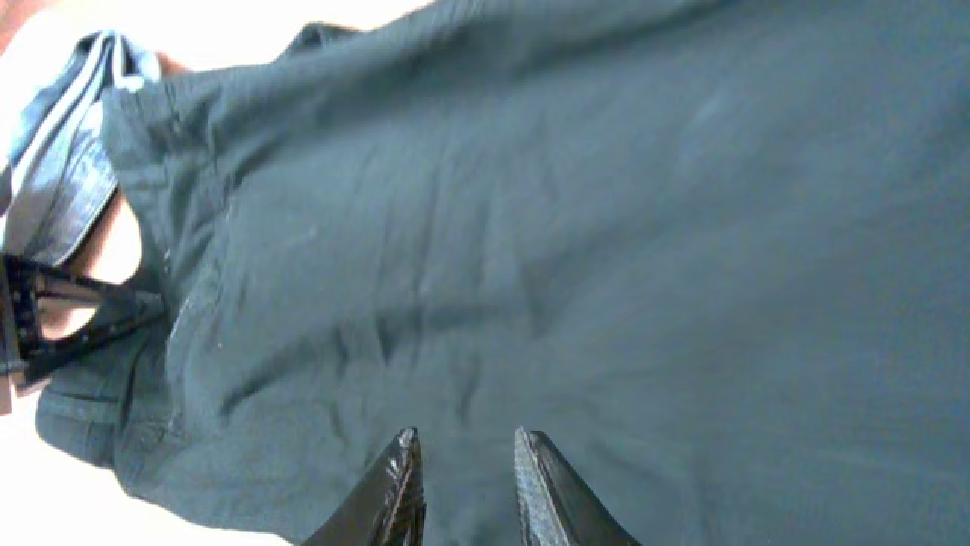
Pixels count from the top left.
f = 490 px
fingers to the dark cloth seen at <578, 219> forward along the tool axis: 100 mm
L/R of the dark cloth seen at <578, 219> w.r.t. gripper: right
